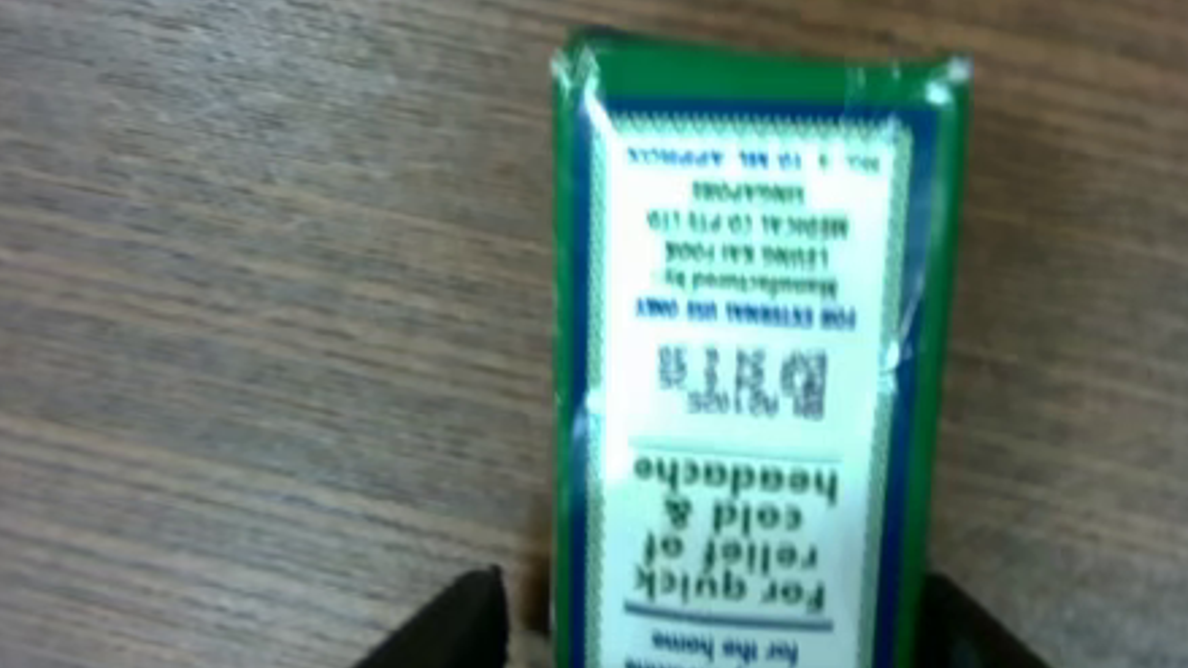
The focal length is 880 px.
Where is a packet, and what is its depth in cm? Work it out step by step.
Position in the image: (759, 169)
Edges: (558, 403), (934, 430)
Span in the image = sqrt((934 - 558)^2 + (430 - 403)^2) = 377 px
Physical span ≈ 3.0 cm
Distance from the camera = focal length * physical span / span in the image = 880 * 3.0 / 377 = 7.0 cm
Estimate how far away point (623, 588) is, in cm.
7.2
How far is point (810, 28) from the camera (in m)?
0.089
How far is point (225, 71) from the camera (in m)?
0.096
